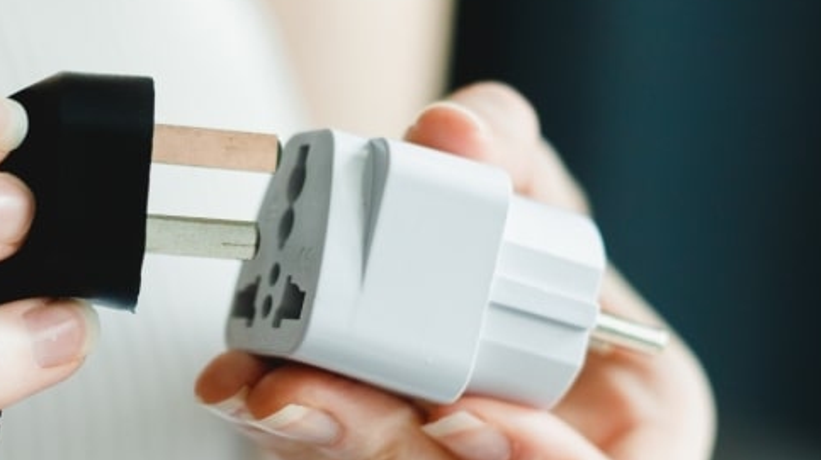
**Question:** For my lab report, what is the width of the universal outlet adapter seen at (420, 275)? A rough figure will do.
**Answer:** 3 cm

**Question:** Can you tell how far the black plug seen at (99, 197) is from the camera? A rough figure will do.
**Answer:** 31 cm

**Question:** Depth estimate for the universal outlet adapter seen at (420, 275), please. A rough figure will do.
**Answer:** 32 cm

